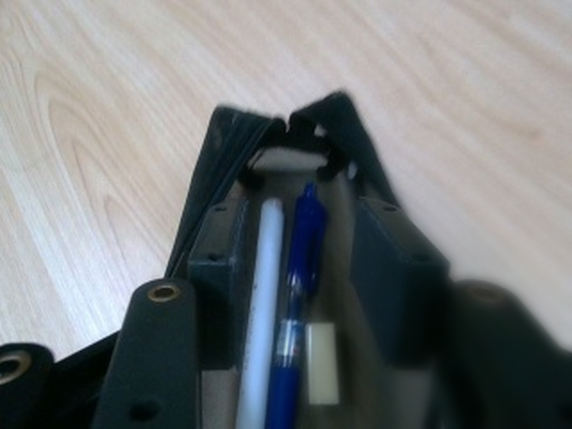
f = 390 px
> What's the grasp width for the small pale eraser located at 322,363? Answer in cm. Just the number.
1.3
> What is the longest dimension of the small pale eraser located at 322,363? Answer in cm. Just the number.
3.4
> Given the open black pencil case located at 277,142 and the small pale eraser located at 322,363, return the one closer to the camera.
small pale eraser
